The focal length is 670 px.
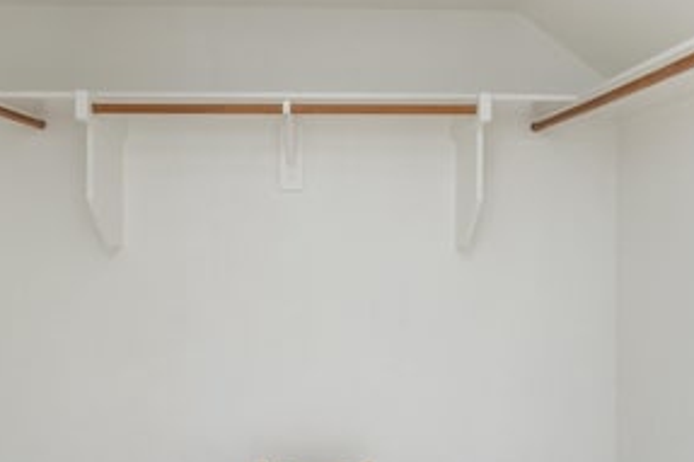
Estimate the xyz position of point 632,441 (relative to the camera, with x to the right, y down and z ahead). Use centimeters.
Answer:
(102, 76, 242)

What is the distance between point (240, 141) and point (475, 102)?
87 cm

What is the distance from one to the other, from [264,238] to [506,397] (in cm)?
109

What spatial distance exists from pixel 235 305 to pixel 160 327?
285 millimetres

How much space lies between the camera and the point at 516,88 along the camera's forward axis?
2546 millimetres

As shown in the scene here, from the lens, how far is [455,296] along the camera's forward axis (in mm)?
2524

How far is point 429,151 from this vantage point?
2.49 metres

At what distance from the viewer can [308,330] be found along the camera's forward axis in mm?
2500

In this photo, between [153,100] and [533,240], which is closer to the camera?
[153,100]

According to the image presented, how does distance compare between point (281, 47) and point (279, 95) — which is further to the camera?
point (281, 47)

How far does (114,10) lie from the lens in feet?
8.12

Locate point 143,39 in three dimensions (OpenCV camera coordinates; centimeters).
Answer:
(-75, -70, 247)

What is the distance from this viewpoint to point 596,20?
2207mm

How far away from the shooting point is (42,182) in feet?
8.01

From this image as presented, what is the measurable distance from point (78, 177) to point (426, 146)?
127 cm

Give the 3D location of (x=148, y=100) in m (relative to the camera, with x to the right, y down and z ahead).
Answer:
(-0.62, -0.41, 2.10)

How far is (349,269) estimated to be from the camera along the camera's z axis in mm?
2505

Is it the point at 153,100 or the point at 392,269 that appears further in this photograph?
the point at 392,269

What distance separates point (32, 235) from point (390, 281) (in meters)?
1.32

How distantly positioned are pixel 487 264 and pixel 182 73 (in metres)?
1.33

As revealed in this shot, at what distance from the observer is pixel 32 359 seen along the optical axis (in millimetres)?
2446
